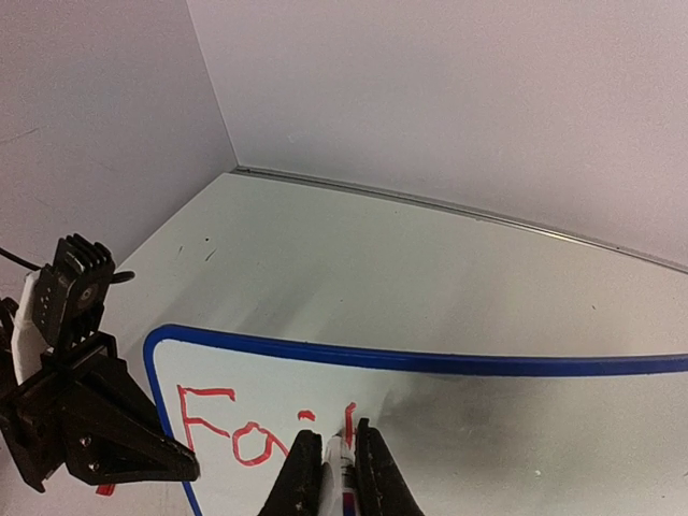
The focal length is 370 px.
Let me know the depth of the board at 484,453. 0.122 meters
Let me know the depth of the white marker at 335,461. 0.081 meters
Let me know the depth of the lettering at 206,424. 0.157 meters
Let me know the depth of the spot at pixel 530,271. 0.389 meters
